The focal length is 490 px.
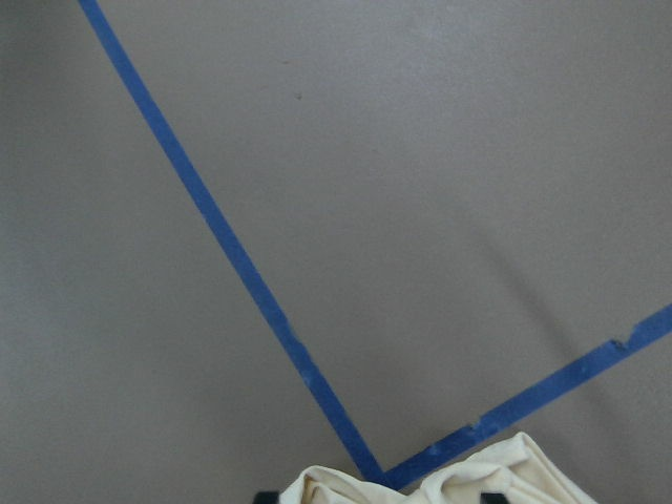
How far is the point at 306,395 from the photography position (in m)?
0.240

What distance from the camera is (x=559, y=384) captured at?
8.51 inches

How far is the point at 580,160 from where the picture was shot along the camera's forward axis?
0.221 metres

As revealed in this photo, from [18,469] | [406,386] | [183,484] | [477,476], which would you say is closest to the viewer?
[477,476]

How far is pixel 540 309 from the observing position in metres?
0.221

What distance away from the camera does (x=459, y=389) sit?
8.85 inches

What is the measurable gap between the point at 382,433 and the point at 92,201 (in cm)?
20.4

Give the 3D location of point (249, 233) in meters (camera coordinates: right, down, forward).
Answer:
(-0.046, -0.009, 0.255)

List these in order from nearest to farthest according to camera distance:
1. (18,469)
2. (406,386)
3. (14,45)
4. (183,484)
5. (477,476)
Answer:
(477,476), (406,386), (183,484), (18,469), (14,45)

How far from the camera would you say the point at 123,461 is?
0.260 meters

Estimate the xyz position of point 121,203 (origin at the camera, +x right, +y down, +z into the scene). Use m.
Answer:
(-0.122, -0.027, 0.274)

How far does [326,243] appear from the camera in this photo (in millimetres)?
245

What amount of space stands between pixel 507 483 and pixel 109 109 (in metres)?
0.282

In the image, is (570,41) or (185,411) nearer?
(570,41)

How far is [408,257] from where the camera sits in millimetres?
235

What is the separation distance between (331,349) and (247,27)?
178 mm

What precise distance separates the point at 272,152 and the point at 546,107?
0.445ft

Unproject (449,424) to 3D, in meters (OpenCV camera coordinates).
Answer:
(0.052, 0.081, 0.225)

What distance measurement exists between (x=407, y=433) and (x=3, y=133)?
29.2 centimetres

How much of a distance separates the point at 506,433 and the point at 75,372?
0.753 ft

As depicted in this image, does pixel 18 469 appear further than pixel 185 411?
Yes

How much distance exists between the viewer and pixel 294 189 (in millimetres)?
251

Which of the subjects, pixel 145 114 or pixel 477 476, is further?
pixel 145 114
